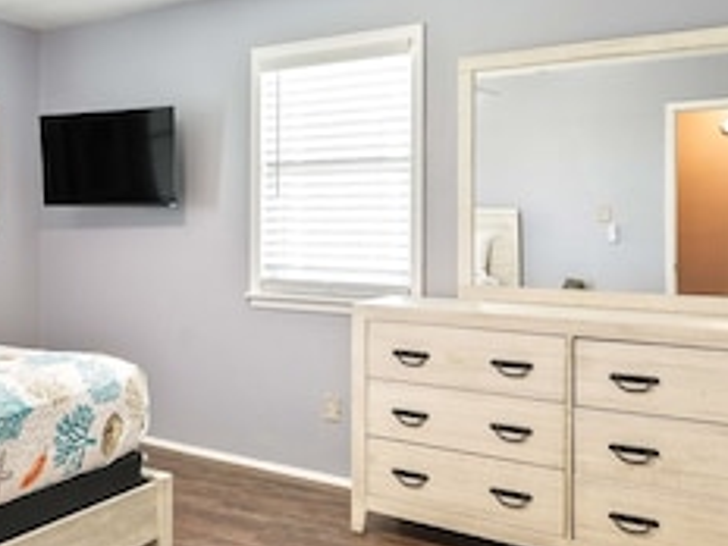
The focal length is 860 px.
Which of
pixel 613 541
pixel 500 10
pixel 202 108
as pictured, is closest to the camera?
pixel 613 541

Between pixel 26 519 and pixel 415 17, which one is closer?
pixel 26 519

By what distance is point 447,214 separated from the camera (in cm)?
387

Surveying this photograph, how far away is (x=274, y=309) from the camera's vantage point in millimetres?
4255

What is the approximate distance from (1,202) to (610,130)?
3.17 meters

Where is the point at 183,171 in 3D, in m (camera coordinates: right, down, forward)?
(-0.98, -0.55, 4.45)

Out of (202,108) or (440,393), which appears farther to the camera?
(202,108)

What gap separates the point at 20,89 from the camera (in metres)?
4.69

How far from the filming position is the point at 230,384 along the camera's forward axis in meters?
4.39

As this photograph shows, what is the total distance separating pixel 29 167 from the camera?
478 centimetres

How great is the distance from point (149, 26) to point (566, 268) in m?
2.49

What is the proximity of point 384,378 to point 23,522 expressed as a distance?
1541 millimetres

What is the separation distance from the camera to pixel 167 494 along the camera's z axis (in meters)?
2.85

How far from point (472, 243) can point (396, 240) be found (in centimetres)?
38

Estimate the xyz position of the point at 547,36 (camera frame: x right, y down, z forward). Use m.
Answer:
(0.69, -0.96, 3.62)

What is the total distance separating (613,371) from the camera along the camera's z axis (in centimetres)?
308

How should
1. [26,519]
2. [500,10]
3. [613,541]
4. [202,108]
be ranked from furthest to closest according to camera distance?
[202,108] > [500,10] > [613,541] > [26,519]

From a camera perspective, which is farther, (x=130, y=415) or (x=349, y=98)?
(x=349, y=98)

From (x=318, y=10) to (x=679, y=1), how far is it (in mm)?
1525

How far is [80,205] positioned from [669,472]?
3.16 meters

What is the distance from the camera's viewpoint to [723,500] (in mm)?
2963

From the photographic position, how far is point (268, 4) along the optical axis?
4.19 meters

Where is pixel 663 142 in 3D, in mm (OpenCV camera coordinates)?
(1047, -490, 3431)
